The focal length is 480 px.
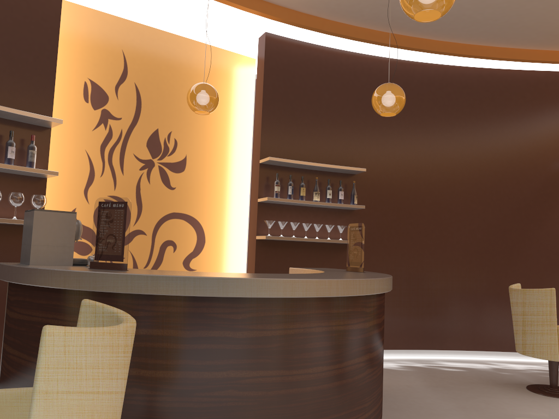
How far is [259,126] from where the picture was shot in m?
5.62

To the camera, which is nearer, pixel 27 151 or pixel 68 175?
pixel 27 151

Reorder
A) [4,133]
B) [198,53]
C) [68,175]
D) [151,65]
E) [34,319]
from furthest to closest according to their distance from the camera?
[198,53] → [151,65] → [68,175] → [4,133] → [34,319]

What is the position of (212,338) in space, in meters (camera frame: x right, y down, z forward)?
(-0.35, 0.66, 2.49)

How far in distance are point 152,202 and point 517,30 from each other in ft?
15.7

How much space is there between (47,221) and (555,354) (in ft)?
14.4

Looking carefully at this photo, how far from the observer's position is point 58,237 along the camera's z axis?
3.01 m

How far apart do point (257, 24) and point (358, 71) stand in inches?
54.9

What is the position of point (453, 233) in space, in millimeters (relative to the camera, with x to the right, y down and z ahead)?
(2240, 312, 6218)

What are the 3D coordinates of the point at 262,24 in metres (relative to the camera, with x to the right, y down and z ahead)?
(-0.19, -2.16, 5.66)

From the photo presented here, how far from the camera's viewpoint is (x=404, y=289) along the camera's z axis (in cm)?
605

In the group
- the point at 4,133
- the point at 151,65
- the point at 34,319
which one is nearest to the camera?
the point at 34,319

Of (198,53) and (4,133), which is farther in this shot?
(198,53)

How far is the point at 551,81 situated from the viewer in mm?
6447

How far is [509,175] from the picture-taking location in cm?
633

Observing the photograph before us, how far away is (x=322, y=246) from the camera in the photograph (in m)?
5.80

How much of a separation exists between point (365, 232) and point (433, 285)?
1118 millimetres

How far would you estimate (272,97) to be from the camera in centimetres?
565

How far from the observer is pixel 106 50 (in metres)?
5.35

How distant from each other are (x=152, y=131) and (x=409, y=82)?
3.33m

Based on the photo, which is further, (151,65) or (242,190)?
(242,190)

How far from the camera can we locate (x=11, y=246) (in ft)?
13.1

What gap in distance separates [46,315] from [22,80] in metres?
2.40
